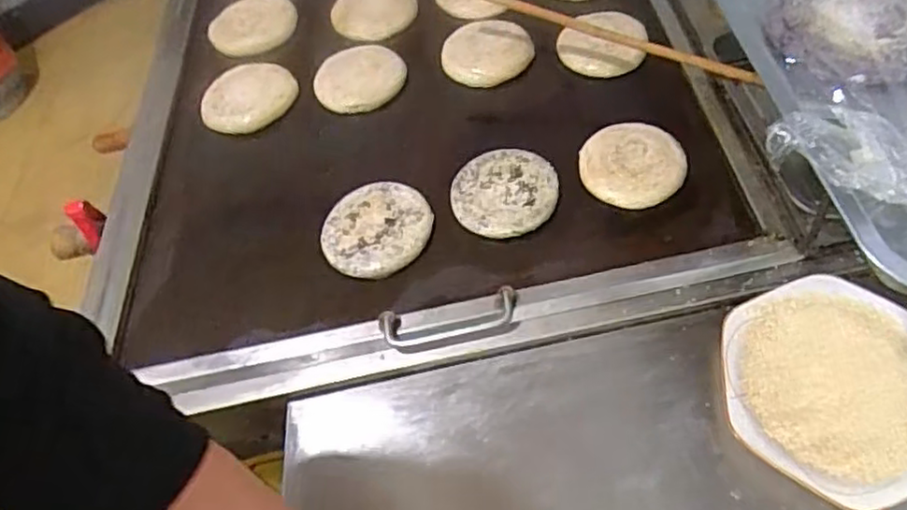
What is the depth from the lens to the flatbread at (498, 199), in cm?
80.4
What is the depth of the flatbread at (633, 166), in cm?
82.0
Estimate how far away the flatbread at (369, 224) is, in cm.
78.5
